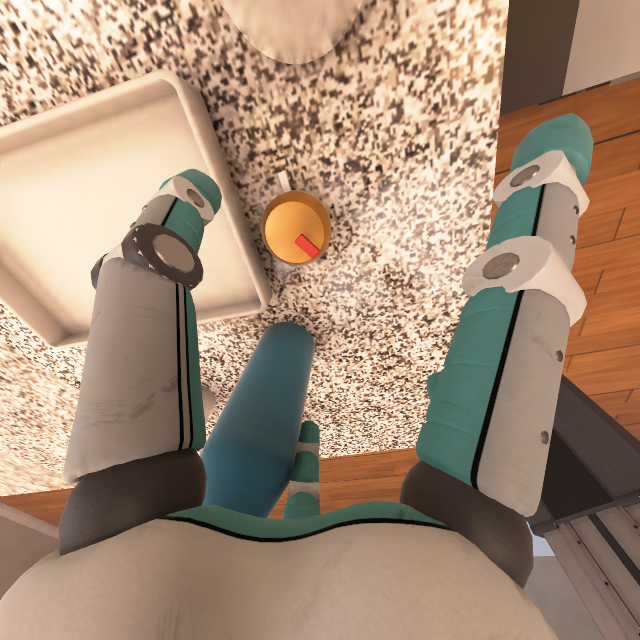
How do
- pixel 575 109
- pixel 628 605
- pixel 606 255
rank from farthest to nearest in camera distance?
pixel 606 255 > pixel 575 109 > pixel 628 605

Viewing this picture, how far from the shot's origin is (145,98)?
0.146 m

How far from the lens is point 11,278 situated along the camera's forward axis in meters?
0.221

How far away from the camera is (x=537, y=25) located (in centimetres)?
53.6

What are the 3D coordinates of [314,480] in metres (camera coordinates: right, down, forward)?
(-0.003, 0.096, 0.140)

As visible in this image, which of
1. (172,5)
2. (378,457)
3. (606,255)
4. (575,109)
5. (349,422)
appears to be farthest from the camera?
(378,457)

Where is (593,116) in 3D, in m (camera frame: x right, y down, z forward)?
(0.983, -0.731, 0.845)

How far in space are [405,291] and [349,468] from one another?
2.475m

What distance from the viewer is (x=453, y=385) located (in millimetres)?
45

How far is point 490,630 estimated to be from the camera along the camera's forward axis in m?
0.023

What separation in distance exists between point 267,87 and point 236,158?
0.155 ft

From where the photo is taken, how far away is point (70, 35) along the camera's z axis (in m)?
0.144

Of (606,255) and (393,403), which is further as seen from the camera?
(606,255)

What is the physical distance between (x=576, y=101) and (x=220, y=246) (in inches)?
53.60

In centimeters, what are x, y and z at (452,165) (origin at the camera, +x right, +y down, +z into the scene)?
(9.7, -11.3, 17.2)

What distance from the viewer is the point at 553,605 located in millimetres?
3008

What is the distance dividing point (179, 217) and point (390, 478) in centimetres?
284.0

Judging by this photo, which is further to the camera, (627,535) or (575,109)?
(575,109)

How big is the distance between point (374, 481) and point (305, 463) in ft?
8.971

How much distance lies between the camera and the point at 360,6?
0.134 meters

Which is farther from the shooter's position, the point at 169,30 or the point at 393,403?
the point at 393,403

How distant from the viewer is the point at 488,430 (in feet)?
0.124

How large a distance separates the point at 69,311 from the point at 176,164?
20.3 centimetres
